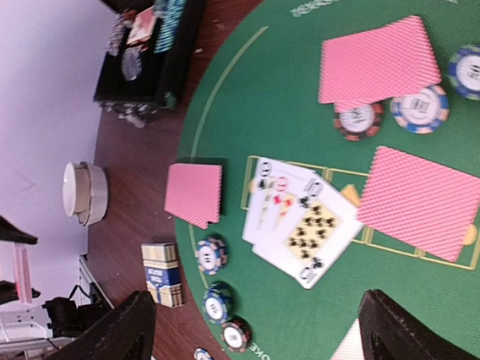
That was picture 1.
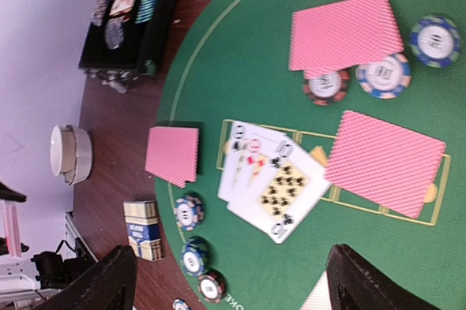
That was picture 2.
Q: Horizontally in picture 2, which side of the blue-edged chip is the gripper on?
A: left
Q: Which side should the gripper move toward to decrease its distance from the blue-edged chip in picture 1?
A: right
